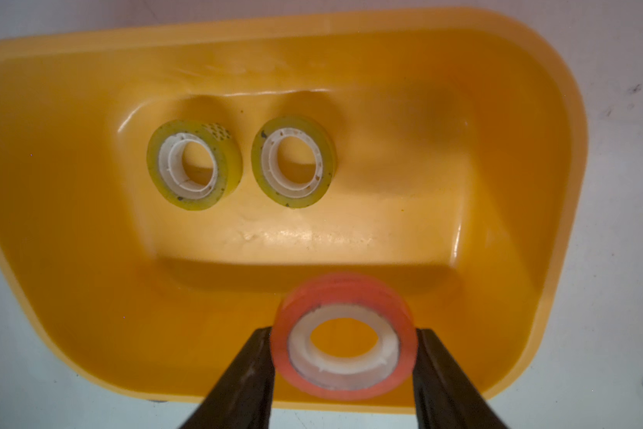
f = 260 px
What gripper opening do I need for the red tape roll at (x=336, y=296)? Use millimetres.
around 47 mm
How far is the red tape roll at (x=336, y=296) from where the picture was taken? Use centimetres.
around 8.0 cm
